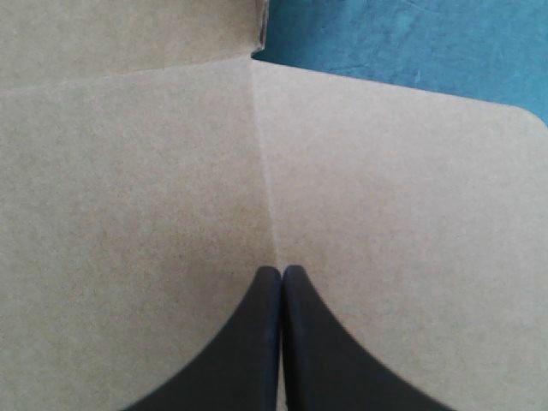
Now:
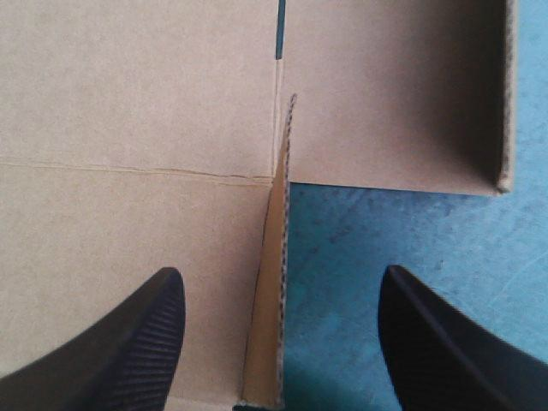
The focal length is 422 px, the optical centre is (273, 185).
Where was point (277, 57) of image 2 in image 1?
out of view
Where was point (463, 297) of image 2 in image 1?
out of view
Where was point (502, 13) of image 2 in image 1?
out of view
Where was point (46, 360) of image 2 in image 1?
on the gripper
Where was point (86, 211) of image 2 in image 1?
out of view
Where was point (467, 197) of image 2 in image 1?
out of view
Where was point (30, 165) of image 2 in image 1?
out of view
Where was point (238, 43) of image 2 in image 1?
out of view
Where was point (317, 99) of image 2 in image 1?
out of view
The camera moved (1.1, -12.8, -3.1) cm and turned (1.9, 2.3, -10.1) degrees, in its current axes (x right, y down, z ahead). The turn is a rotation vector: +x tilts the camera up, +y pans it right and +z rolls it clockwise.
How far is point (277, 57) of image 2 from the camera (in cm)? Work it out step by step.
Same point in image 1: out of view, so can't triangulate
Depth ≈ 21.5 cm
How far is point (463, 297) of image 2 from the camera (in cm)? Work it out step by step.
Same point in image 1: out of view, so can't triangulate
Depth ≈ 19.7 cm
